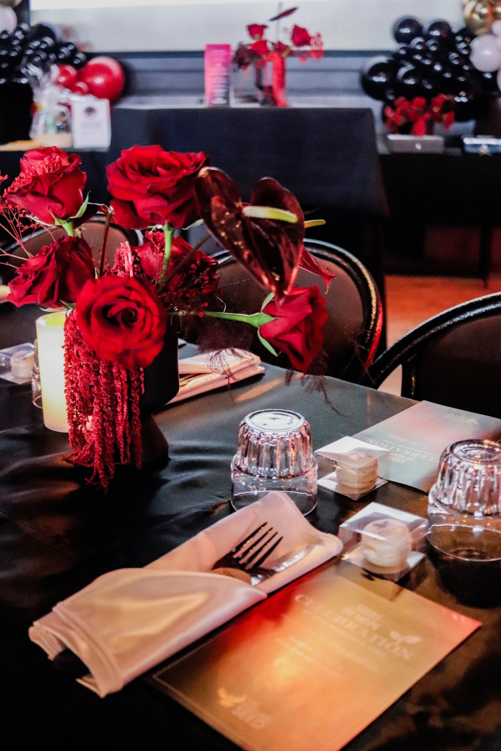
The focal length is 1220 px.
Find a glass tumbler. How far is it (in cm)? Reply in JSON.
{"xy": [274, 460], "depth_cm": 120.9}
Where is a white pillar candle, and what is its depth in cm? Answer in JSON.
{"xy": [53, 369], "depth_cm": 137.2}
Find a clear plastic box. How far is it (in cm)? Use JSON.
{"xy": [384, 541], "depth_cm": 109.6}
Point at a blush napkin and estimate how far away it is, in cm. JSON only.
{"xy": [173, 595], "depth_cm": 102.7}
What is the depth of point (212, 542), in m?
1.096
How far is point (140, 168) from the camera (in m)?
1.137
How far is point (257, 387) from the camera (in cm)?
158.4
